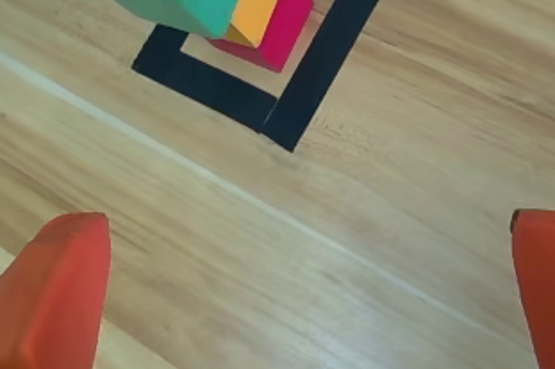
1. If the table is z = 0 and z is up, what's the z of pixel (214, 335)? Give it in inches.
0.0
